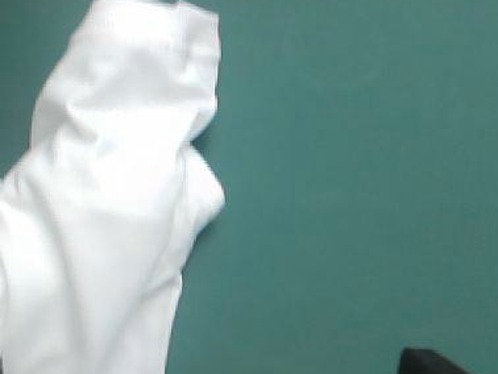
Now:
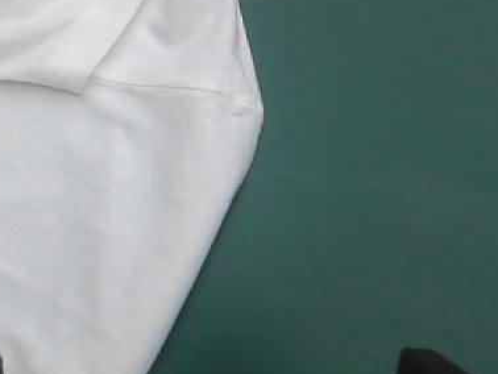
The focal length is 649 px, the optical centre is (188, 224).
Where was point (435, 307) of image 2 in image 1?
out of view
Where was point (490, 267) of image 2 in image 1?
out of view
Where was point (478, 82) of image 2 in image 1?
out of view
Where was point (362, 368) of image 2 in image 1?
out of view
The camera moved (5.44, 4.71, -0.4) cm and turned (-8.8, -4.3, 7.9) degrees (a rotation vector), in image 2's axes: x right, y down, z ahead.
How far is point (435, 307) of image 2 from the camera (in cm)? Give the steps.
Same point in image 1: out of view, so can't triangulate
Depth ≈ 33.0 cm
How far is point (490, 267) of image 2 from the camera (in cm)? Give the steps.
Same point in image 1: out of view, so can't triangulate
Depth ≈ 33.2 cm
